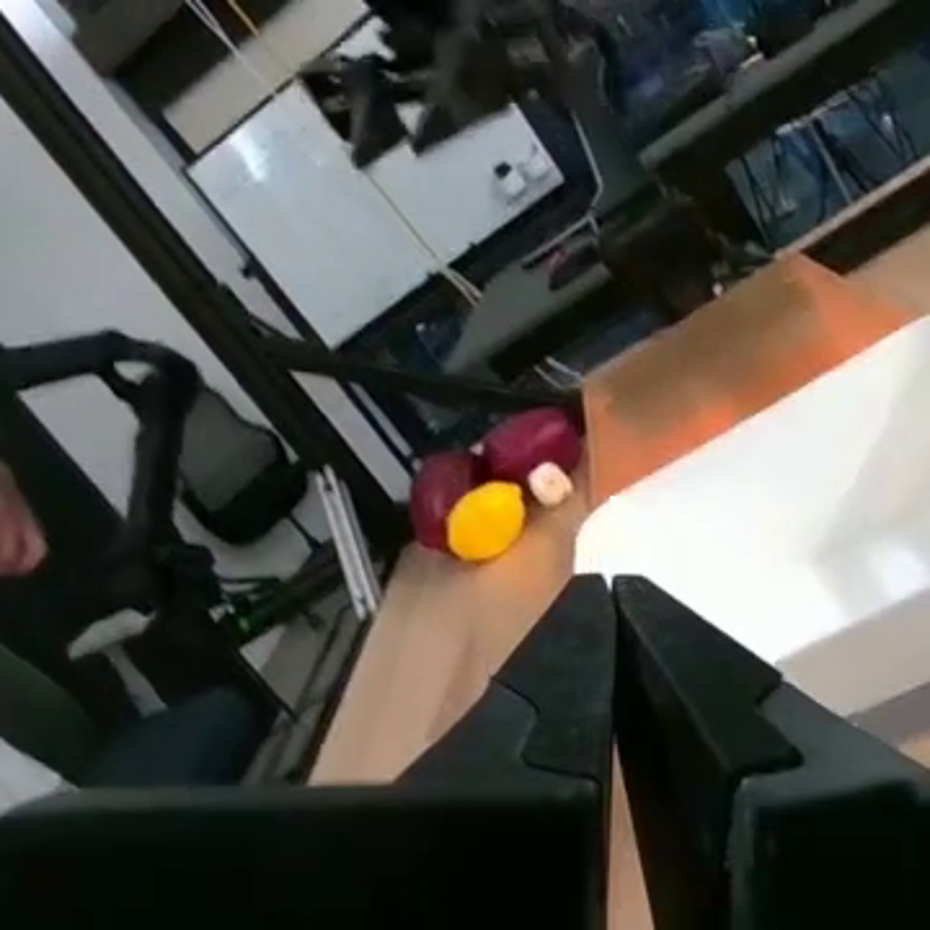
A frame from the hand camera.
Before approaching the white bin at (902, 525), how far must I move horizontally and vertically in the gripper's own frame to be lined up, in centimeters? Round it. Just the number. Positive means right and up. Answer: +15, -11
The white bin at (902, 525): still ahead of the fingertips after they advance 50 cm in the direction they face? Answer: No.
